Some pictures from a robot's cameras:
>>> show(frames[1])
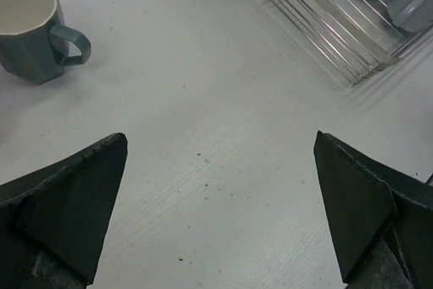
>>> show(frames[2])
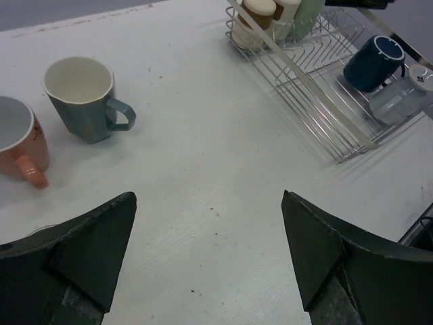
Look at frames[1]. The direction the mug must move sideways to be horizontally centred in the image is right.
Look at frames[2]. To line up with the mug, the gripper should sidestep left.
